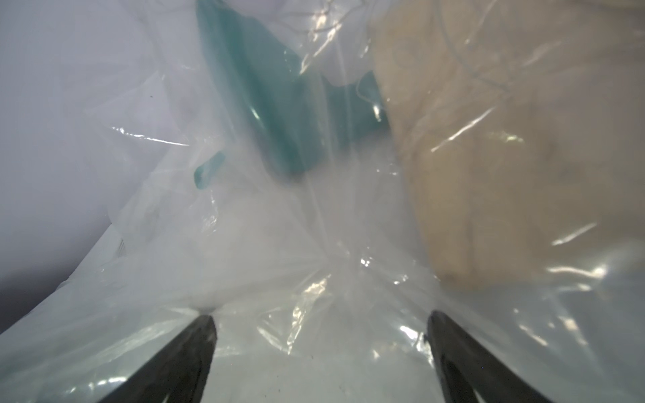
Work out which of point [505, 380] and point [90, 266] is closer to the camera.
Point [505, 380].

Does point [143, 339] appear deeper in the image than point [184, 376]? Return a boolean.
True

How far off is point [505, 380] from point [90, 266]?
47.8 cm.

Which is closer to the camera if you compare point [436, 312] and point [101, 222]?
Point [436, 312].

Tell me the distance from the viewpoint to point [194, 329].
8.4 cm.

